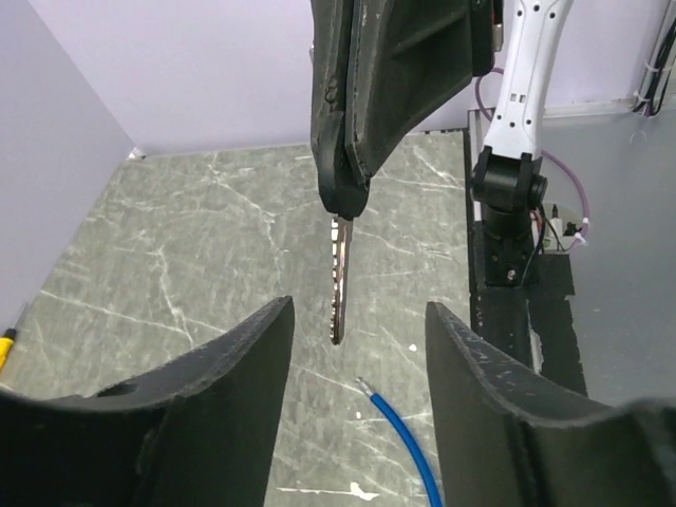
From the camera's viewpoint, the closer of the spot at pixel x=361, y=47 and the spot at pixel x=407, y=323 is the spot at pixel x=361, y=47.
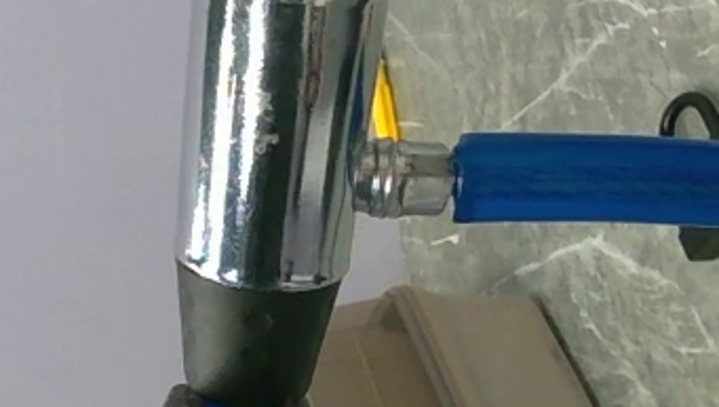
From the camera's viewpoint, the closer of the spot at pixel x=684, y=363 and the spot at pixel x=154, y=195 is the spot at pixel x=684, y=363.
